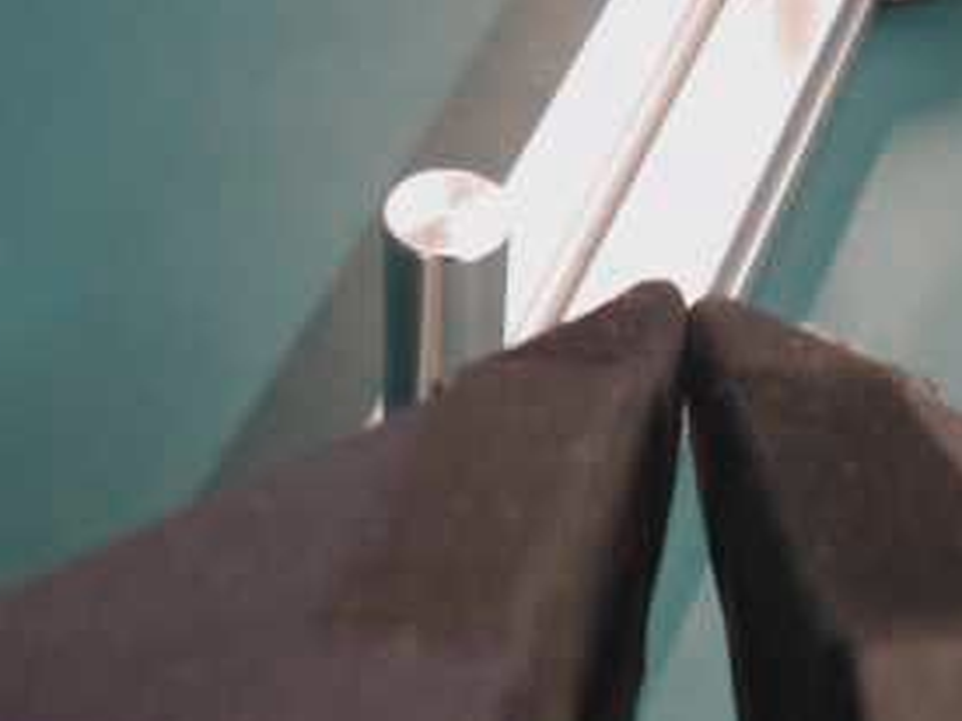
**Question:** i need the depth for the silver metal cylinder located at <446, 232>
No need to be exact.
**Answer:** 20 cm

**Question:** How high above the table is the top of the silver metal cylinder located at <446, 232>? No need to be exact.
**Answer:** 8 cm

